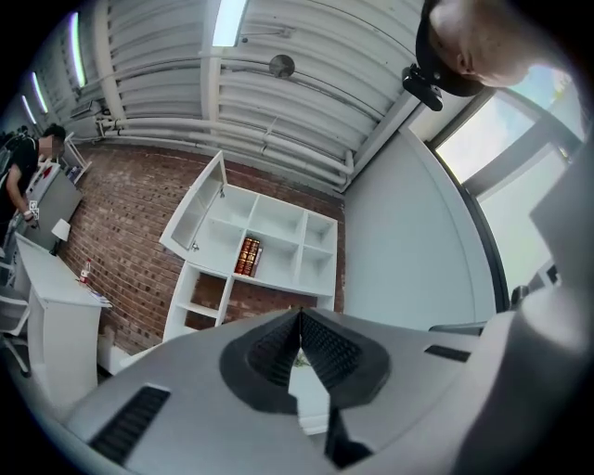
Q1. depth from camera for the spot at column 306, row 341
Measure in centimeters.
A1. around 9 centimeters

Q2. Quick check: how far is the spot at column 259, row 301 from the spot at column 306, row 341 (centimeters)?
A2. around 106 centimeters

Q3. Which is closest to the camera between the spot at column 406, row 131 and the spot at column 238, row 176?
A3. the spot at column 406, row 131

